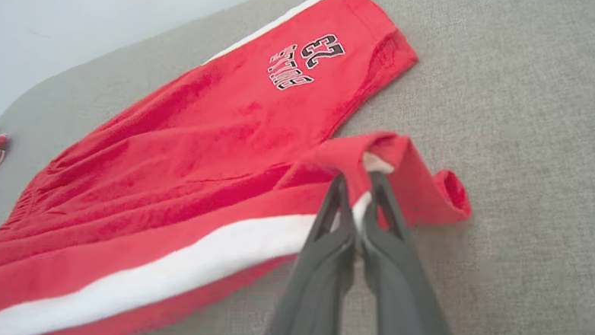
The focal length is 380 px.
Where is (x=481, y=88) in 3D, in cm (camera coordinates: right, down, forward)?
(11.6, -5.0, 22.0)

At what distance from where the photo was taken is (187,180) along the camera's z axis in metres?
0.284

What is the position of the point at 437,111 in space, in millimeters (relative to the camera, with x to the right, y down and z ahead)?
(89, -36, 227)

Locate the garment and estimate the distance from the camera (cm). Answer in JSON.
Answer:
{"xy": [203, 151], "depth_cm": 29.8}

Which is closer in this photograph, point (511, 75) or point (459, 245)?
point (459, 245)

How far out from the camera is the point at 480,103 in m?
0.215

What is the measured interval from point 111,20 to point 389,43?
0.623m

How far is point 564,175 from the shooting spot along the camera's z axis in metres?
0.171

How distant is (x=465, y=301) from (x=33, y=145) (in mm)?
487

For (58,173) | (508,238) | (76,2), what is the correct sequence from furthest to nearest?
(76,2)
(58,173)
(508,238)

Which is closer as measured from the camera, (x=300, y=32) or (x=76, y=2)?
(x=300, y=32)

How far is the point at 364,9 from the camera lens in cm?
30.5

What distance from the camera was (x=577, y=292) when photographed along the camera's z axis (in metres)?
0.147

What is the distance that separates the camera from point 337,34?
0.304m

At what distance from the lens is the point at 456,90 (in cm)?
22.8

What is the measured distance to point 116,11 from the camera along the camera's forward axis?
70.7 cm

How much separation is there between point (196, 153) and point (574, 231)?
253mm

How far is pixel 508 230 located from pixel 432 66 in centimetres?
12.8
